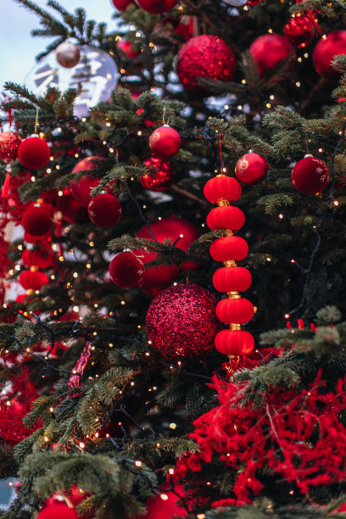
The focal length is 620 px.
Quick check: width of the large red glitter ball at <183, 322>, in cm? Measured across, the large red glitter ball at <183, 322> comes to 14 cm.
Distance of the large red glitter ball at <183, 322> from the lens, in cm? Measured from the camera, the large red glitter ball at <183, 322> is 113 cm away.
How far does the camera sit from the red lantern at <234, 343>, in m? The distance from the camera to the red lantern at <234, 343> is 1.10 m.
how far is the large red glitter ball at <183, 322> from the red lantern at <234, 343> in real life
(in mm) The estimated distance from the large red glitter ball at <183, 322> to the red lantern at <234, 343> is 98 mm.
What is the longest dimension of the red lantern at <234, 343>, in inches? The true length of the red lantern at <234, 343>, not its pixel size, is 3 in.
